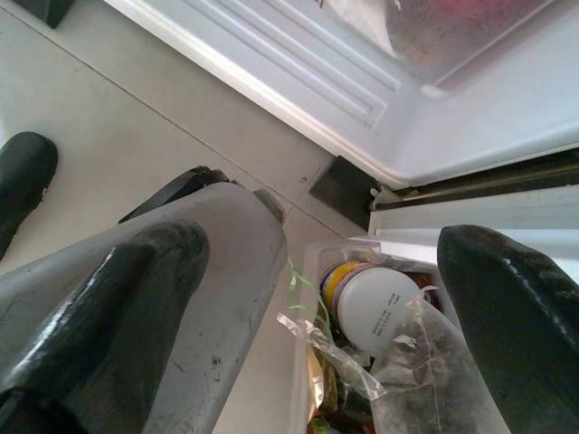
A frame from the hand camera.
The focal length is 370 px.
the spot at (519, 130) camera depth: 11.2 inches
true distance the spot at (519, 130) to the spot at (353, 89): 7.4 inches
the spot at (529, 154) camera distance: 10.4 inches
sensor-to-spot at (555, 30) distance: 11.9 inches
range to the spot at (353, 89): 16.4 inches
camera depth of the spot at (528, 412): 2.7 inches
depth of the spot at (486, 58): 15.0 inches
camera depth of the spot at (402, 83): 16.4 inches
